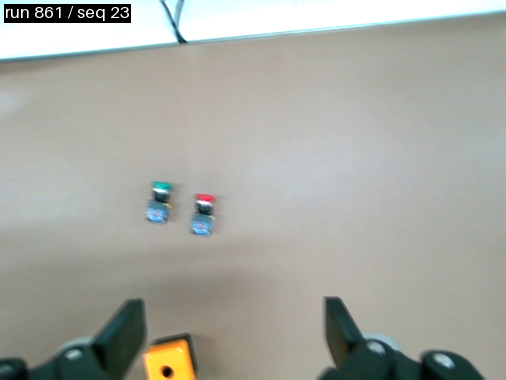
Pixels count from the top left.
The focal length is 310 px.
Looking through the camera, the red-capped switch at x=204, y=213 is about 23.9 inches away.
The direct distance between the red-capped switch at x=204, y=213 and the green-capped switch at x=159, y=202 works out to 3.6 inches.
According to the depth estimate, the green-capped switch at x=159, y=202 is 23.9 inches from the camera.
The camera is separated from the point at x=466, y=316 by 23.8 inches.
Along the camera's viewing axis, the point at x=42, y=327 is 24.5 inches out.
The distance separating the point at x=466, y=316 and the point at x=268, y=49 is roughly 26.4 inches.
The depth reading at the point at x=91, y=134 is 24.9 inches.
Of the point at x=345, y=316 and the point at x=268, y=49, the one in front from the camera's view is the point at x=345, y=316.
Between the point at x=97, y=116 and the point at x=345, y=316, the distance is 26.0 inches.
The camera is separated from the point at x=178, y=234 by 24.6 inches.
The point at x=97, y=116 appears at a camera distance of 24.9 inches.
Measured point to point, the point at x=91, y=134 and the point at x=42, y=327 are 16.2 inches apart.
